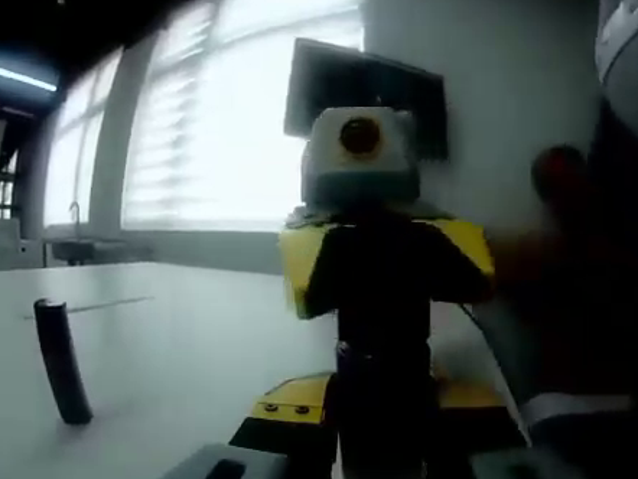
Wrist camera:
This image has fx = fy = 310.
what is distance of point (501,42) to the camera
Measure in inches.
40.0 inches.

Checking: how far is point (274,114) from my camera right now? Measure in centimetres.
147.9 centimetres.

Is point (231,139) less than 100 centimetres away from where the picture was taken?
No.

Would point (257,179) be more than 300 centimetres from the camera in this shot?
No.

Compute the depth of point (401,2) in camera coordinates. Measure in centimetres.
121.3 centimetres.

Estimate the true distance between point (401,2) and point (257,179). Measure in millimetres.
1217 millimetres.

